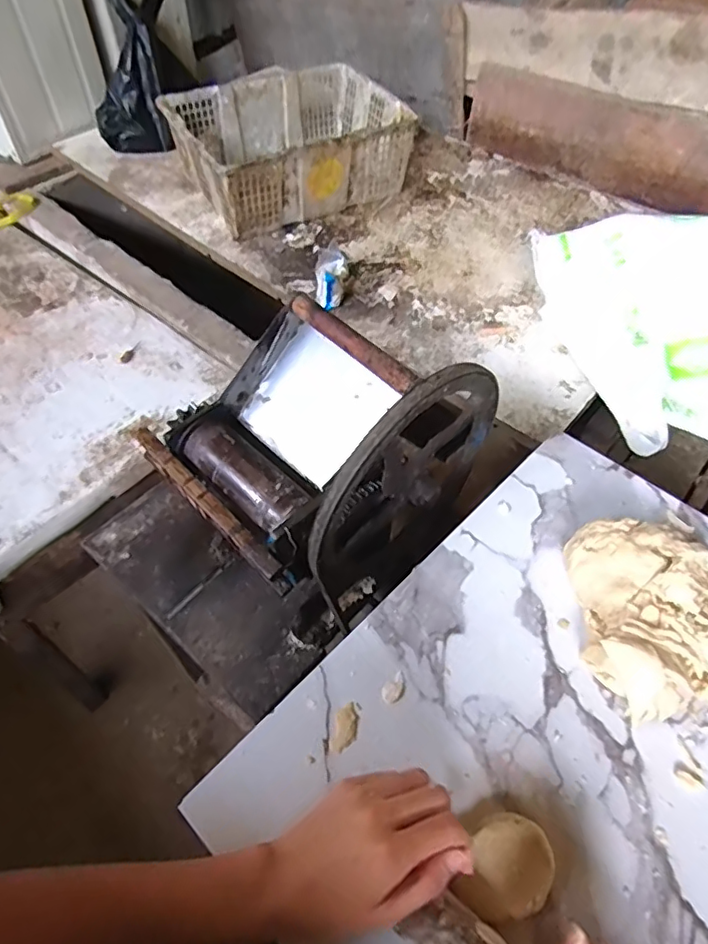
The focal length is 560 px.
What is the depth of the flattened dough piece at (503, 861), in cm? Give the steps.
Opposite edges: (531, 820), (488, 923)
Actual size ~ 7.2 cm
Size in the image = sqrt((531 - 488)**2 + (923 - 820)**2) = 112 px
Depth = focal length * actual size / size in the image = 560 * 7.2 / 112 = 36.0 cm
